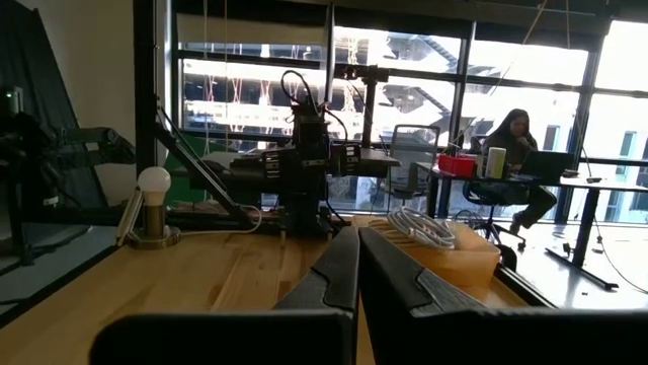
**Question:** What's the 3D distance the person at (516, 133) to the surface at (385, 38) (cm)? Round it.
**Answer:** 166 cm

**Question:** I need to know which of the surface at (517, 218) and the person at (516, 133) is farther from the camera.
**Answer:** The surface at (517, 218)

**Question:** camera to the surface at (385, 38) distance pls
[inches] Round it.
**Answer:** 137 in

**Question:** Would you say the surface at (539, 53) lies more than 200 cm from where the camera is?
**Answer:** Yes

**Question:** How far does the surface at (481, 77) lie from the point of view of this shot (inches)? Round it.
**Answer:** 141 in

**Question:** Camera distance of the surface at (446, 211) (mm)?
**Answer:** 3364 mm

